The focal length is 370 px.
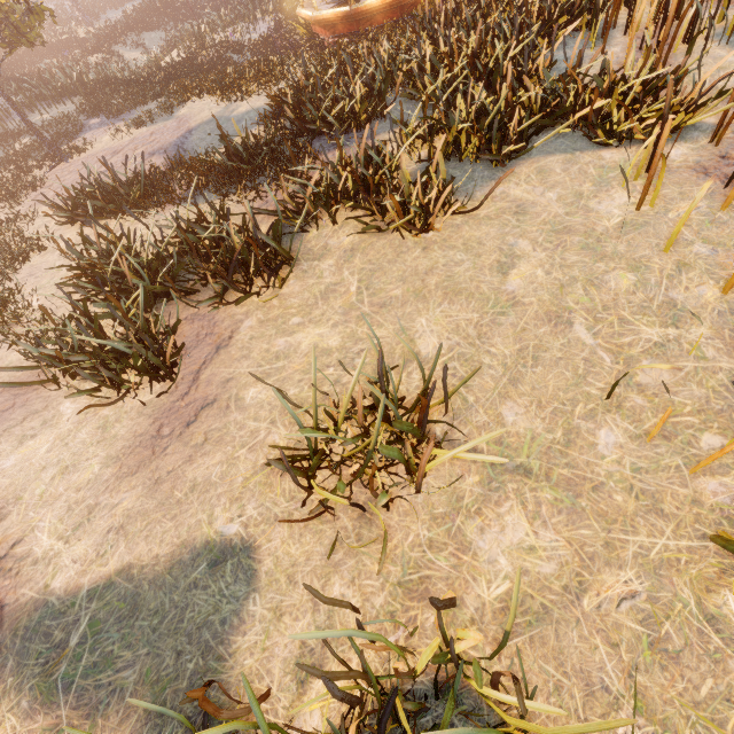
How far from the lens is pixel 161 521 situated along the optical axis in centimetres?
398

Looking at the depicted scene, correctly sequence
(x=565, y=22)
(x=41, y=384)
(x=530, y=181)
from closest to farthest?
(x=41, y=384) → (x=530, y=181) → (x=565, y=22)

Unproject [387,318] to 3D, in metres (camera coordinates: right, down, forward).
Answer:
(0.28, -0.69, 5.18)

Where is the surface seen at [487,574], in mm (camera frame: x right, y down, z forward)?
(1026, 1755, 3111)

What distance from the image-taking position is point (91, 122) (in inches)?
594

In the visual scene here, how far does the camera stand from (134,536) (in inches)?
154

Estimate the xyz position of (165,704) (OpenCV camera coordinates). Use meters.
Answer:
(-1.61, 2.70, 2.94)

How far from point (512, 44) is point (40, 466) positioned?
444 inches

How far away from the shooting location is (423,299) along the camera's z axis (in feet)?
17.1

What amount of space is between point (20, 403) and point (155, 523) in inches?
144

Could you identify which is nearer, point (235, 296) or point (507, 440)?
point (507, 440)

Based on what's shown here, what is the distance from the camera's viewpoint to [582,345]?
13.8ft

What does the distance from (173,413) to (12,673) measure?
2.77 m

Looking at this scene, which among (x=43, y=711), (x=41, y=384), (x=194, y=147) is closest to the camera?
(x=43, y=711)

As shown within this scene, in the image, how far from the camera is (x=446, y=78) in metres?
7.82

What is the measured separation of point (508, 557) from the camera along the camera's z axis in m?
3.15

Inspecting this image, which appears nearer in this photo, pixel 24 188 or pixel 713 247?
pixel 713 247

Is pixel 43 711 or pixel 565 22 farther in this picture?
pixel 565 22

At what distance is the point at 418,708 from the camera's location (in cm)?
244

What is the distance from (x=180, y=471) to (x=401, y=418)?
2720mm

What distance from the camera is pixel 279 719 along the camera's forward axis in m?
2.77

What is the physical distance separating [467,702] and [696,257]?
5335 millimetres

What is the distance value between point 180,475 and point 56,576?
1.42m
